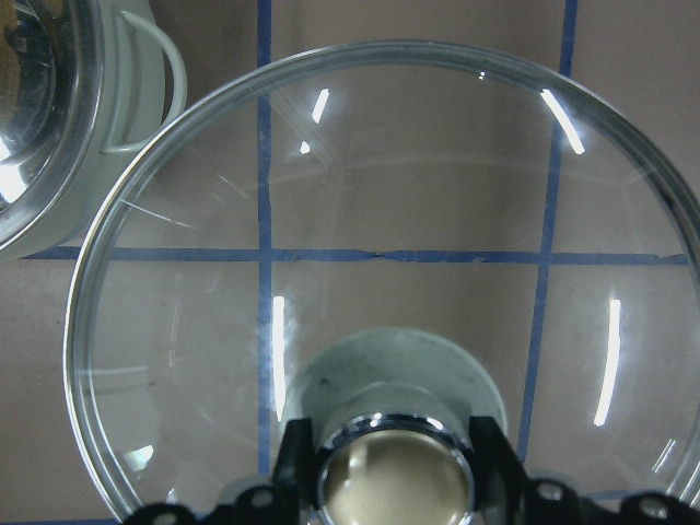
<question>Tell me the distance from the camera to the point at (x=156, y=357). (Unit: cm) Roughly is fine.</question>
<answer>Approximately 40 cm</answer>
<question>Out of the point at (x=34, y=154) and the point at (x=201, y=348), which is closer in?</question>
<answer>The point at (x=34, y=154)</answer>
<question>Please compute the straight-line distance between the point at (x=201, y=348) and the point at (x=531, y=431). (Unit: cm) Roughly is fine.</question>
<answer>Approximately 31 cm</answer>
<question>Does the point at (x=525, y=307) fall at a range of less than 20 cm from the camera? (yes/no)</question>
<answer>No</answer>
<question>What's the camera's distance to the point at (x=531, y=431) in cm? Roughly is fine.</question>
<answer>Approximately 47 cm</answer>
